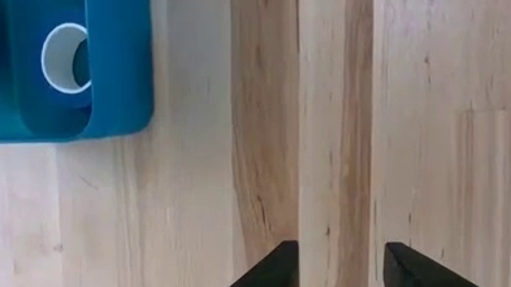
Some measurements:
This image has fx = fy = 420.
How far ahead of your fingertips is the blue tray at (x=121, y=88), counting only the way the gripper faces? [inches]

Still 6.0 in.

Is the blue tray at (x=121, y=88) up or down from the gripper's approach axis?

The gripper should go up.

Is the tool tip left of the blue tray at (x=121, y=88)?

no

